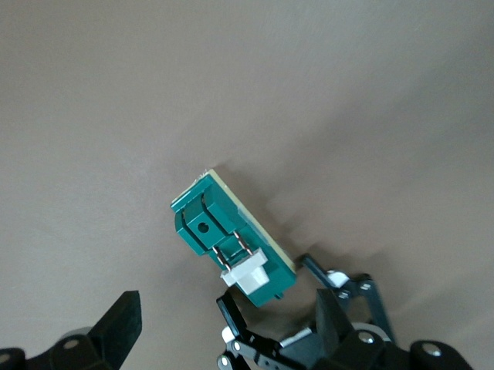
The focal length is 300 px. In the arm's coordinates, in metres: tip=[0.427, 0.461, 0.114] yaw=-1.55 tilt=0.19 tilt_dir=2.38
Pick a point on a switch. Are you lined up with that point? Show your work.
Switch: at (231, 239)
Going straight down, the gripper lands at: (247, 235)
Error right in the picture ≈ -0.012 m
Error up in the picture ≈ -0.003 m
Picture right, in the arm's axes = (cos(yaw), sin(yaw)) = (cos(-1.55), sin(-1.55)) = (0.021, -1.000)
Picture up, in the arm's axes = (-sin(yaw), cos(yaw)) = (1.000, 0.021)
Move = error right * picture right + error up * picture up = -0.012 * (0.021, -1.000) + (-0.003) * (1.000, 0.021) = (-0.003, 0.012) m
Target = tip + move = (0.427, 0.461) + (-0.003, 0.012) = (0.424, 0.473) m
Distance to move = sqrt((-0.003)^2 + 0.012^2) = 0.012 m
Lined up (within 0.02 m)? 0.012 < 0.02, so yes
